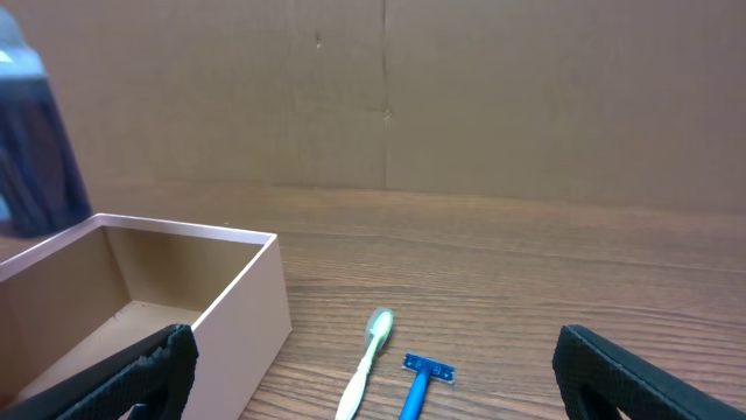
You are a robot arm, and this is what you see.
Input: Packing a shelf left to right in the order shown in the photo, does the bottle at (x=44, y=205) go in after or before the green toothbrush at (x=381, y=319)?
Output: before
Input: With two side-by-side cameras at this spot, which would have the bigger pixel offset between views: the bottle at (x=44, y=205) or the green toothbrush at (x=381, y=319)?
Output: the bottle
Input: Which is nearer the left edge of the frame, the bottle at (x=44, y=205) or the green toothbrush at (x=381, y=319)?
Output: the bottle
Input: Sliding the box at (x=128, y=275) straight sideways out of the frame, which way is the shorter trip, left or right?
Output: left
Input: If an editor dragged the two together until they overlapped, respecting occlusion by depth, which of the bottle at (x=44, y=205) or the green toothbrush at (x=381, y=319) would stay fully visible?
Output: the bottle
